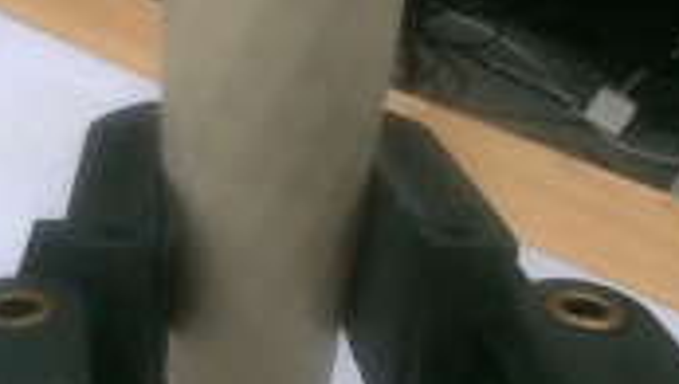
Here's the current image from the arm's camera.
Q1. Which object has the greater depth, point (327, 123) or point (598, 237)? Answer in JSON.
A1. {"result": "point (598, 237)"}

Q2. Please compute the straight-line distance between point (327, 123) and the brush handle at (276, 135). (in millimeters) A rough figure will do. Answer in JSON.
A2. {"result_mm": 5}

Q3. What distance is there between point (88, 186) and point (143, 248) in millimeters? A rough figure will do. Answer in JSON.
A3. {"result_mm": 13}

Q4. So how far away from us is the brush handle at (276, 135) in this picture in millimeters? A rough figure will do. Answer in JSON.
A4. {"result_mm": 78}

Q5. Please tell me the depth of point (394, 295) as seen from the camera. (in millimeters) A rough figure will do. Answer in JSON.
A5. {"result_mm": 84}

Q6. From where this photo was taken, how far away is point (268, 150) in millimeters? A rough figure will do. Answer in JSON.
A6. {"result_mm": 79}

